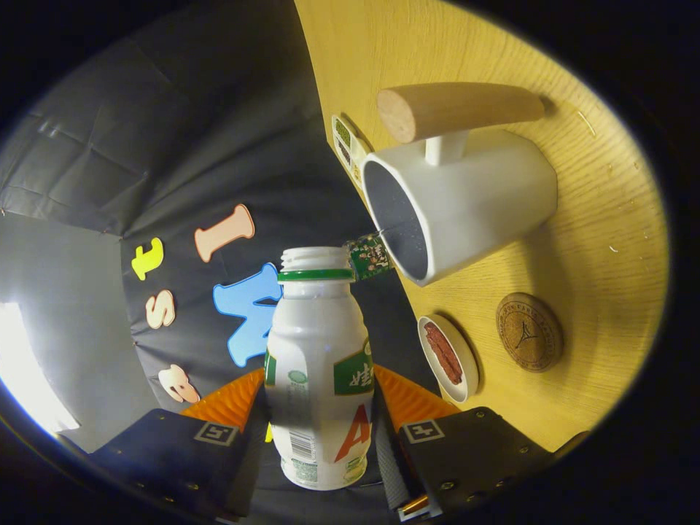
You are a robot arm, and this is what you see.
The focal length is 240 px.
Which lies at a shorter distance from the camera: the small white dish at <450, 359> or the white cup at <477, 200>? white cup
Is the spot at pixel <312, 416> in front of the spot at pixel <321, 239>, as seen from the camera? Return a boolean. True
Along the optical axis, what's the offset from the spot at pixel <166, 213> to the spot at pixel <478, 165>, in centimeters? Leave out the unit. -83.7
